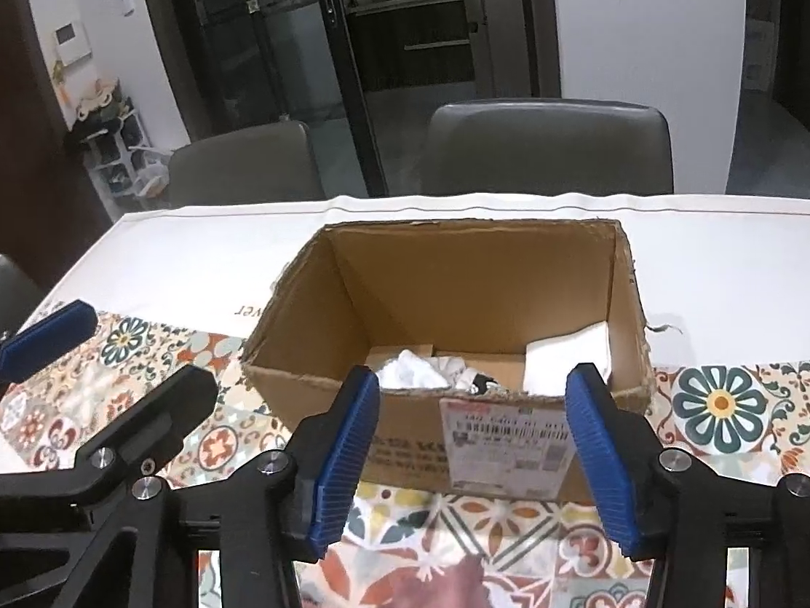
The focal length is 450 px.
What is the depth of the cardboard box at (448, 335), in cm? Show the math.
True size ~ 19.5 cm
Edge pixels: (448, 220), (448, 491)
Size in the image = 491 - 220 = 271 px
Distance = focal length * true size / size in the image = 450 * 19.5 / 271 = 32.4 cm
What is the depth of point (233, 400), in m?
0.397
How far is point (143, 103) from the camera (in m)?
1.561
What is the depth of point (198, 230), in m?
0.691
